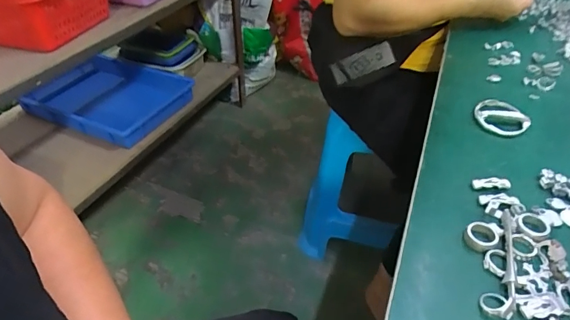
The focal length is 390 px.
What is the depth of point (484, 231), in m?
0.334
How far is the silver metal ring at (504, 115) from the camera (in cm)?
48.2
